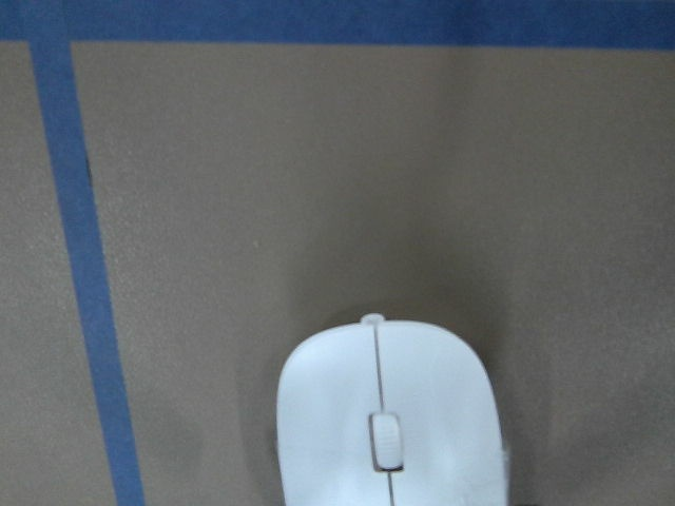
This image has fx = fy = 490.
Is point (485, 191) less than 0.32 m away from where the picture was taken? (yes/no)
yes
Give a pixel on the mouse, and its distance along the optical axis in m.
(386, 422), 0.13 m
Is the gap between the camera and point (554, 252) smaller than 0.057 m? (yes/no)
no
